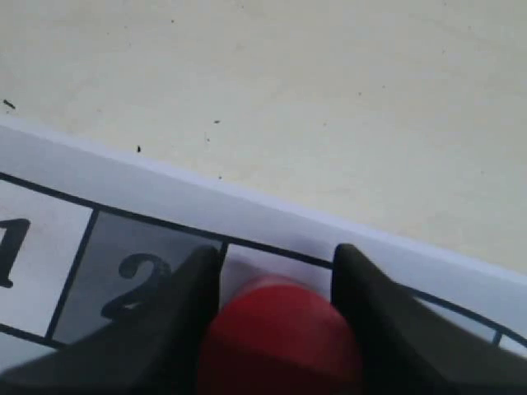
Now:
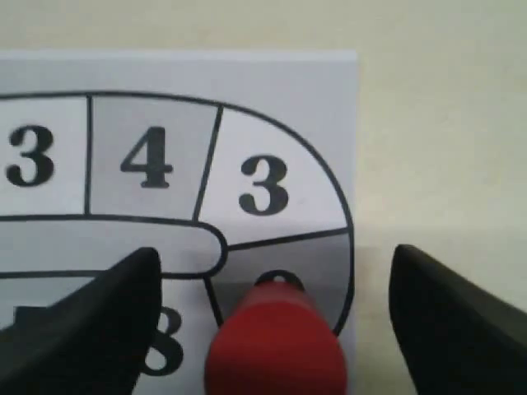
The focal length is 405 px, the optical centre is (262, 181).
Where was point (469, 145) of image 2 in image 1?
out of view
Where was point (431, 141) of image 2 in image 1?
out of view
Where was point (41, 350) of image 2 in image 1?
on the gripper
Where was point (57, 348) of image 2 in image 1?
on the gripper
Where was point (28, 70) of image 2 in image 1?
[292, 219]
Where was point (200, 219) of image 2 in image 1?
out of view
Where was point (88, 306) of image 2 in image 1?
on the gripper
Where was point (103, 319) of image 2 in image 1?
on the gripper
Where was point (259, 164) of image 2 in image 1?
out of view
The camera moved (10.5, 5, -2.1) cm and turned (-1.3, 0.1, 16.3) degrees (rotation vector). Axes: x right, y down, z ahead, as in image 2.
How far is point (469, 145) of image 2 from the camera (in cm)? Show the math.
In image 1: out of view, so can't triangulate
Depth ≈ 15.4 cm
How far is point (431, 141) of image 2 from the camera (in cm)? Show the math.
In image 1: out of view, so can't triangulate
Depth ≈ 15.5 cm
